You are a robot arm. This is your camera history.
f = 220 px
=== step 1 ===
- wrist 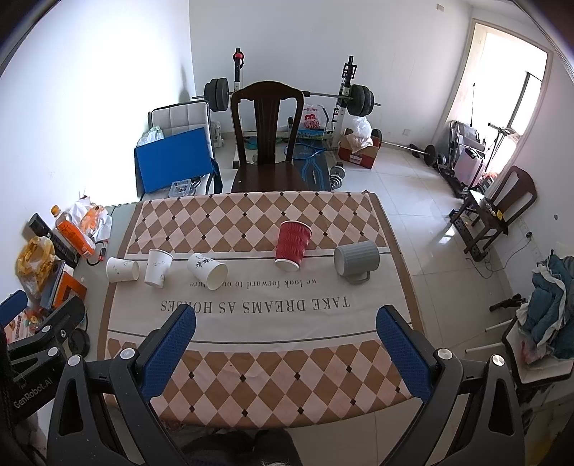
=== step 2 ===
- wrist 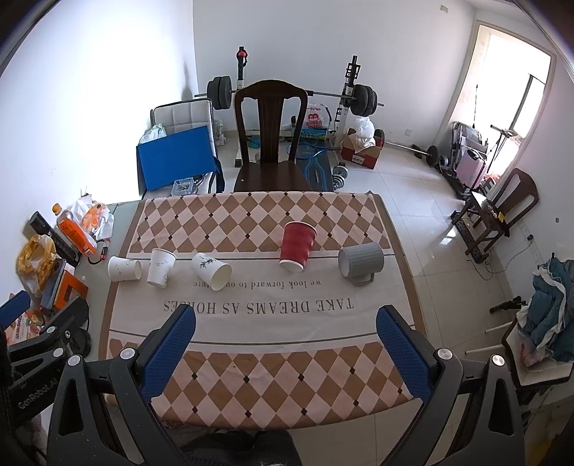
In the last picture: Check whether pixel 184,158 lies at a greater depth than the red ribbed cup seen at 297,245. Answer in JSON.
{"estimate": true}
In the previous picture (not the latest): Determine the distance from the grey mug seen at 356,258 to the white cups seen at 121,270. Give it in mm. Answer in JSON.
{"estimate_mm": 643}
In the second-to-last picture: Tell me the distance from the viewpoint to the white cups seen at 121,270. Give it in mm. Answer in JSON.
{"estimate_mm": 496}
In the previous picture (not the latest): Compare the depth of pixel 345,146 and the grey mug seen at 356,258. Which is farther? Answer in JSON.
{"estimate": "pixel 345,146"}
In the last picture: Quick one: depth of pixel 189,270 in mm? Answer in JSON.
{"estimate_mm": 579}
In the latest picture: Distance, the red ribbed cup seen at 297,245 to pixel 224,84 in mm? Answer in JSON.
{"estimate_mm": 1738}
